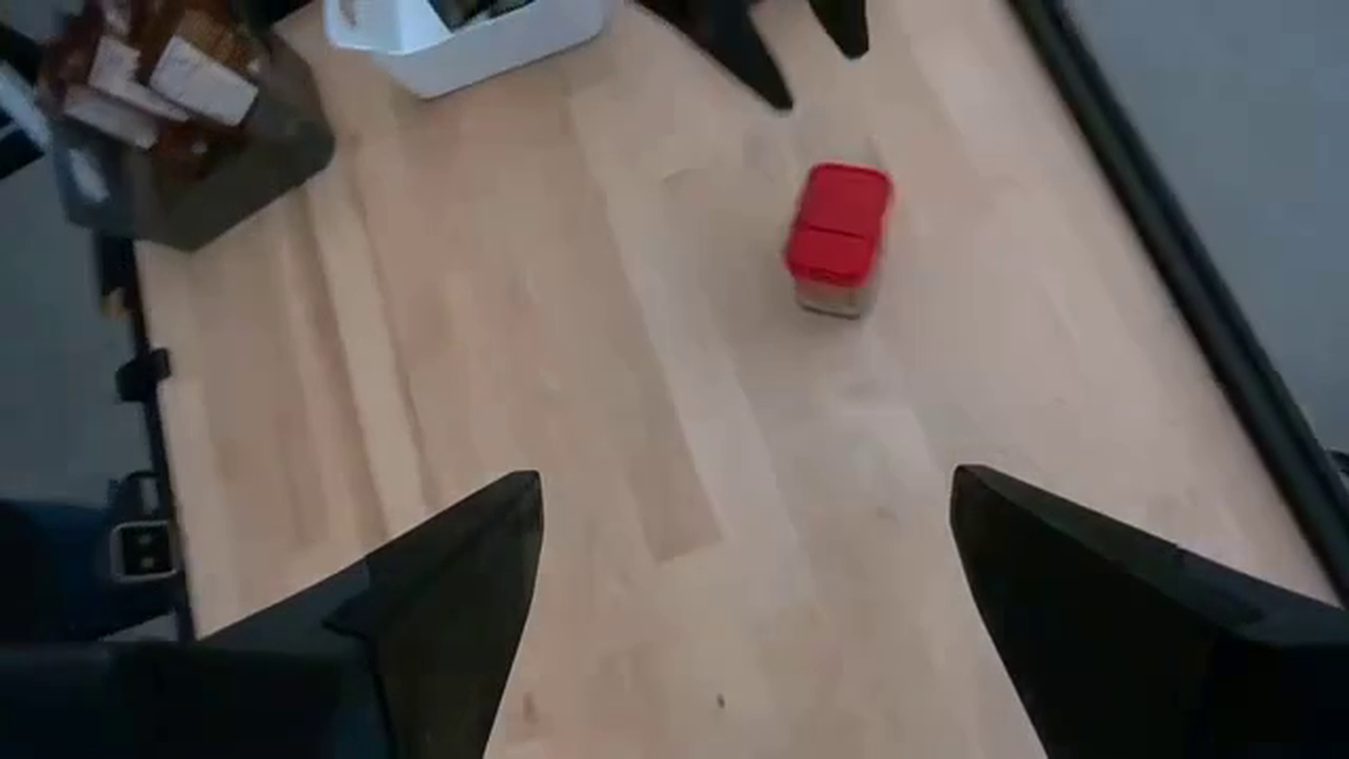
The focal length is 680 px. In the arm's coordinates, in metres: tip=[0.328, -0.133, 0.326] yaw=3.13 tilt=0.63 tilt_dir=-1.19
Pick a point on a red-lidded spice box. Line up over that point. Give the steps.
Red-lidded spice box: at (835, 241)
Where the gripper would land: (837, 520)
Gap right in the image ≈ 0.010 m
Gap up in the image ≈ 0.146 m
Image right, in the arm's axes = (cos(yaw), sin(yaw)) = (cos(3.13), sin(3.13)) = (-1.000, 0.012)
Image up, in the arm's axes = (-sin(yaw), cos(yaw)) = (-0.012, -1.000)
Move = gap right × image right + gap up × image up = 0.010 × (-1.000, 0.012) + 0.146 × (-0.012, -1.000) = (-0.012, -0.146) m
Target = tip + move = (0.328, -0.133) + (-0.012, -0.146) = (0.316, -0.279) m
Distance to move = √((-0.012)² + (-0.146)²) = 0.146 m
Lined up before the move (within 0.02 m)? 0.146 ≥ 0.02, so no
